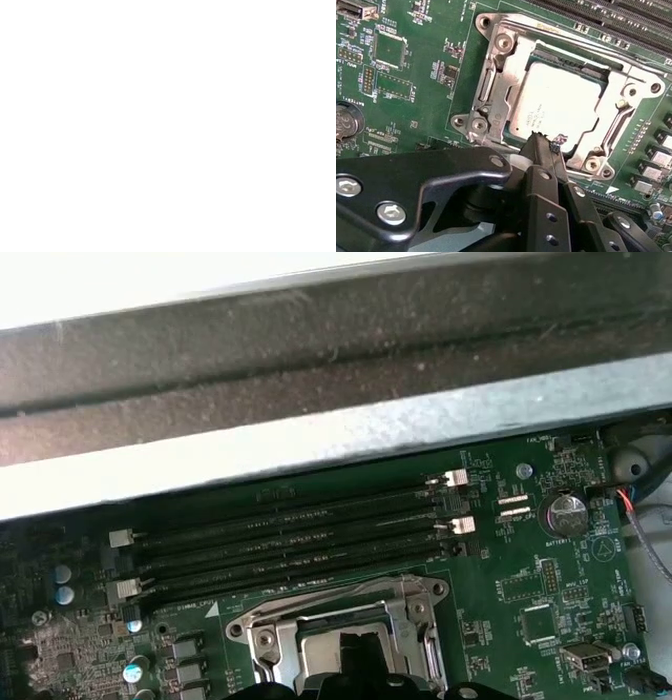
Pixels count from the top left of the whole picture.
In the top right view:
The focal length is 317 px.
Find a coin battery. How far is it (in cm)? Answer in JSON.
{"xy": [342, 119], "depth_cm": 18.3}
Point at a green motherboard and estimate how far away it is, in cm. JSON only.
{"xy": [414, 72], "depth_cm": 17.1}
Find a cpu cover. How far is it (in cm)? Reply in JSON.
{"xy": [499, 73], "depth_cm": 16.2}
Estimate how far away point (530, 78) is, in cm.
16.0
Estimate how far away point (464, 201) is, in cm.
10.7
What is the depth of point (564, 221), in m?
0.095
